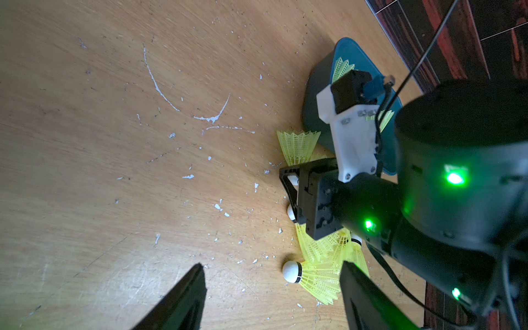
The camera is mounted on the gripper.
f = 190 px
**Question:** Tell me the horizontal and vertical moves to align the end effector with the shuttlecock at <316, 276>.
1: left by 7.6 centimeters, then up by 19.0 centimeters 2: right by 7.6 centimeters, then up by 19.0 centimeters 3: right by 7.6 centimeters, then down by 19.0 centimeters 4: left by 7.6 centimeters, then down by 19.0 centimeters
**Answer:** 3

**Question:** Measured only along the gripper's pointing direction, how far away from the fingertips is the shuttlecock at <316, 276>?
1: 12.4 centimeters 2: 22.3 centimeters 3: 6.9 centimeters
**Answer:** 1

